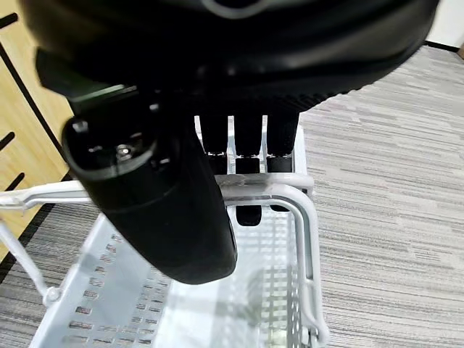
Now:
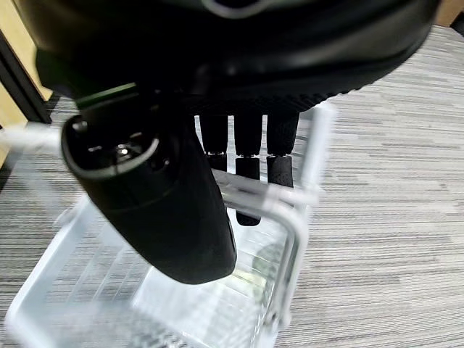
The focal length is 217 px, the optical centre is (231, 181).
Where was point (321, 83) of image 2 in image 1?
on the gripper
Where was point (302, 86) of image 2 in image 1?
on the gripper
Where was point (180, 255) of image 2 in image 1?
on the gripper
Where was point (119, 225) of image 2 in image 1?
on the gripper
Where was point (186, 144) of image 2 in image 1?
on the gripper
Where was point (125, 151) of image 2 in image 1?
on the gripper
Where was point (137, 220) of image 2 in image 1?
on the gripper
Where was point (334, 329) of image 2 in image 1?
out of view
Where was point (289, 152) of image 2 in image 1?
on the gripper
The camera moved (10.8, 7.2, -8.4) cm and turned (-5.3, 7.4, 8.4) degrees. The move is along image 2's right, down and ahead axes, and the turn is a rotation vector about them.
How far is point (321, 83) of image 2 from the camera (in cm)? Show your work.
In image 1: it moves with the camera, so can't triangulate
Depth by eye ~ 5.6 cm
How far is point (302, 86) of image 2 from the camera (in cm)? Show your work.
In image 1: it moves with the camera, so can't triangulate
Depth by eye ~ 5.7 cm
